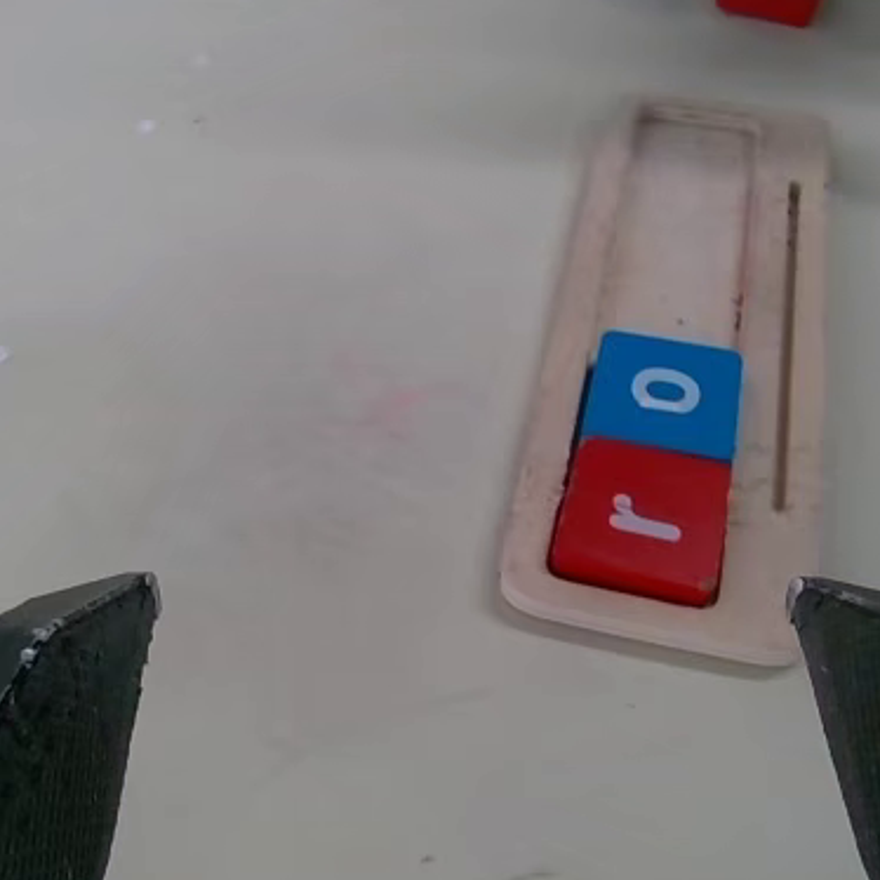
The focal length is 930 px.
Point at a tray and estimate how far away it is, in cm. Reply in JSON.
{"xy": [674, 205], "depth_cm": 23.3}
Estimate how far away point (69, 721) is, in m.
0.08
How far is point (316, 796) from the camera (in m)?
0.16
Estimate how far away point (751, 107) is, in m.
0.26
